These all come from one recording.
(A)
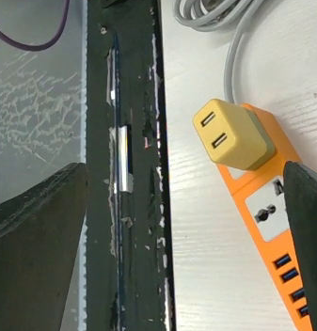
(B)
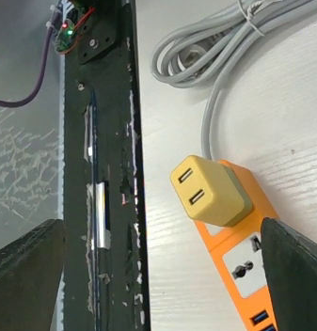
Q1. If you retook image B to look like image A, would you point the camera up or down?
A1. Down.

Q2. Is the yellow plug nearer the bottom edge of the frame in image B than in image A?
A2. Yes.

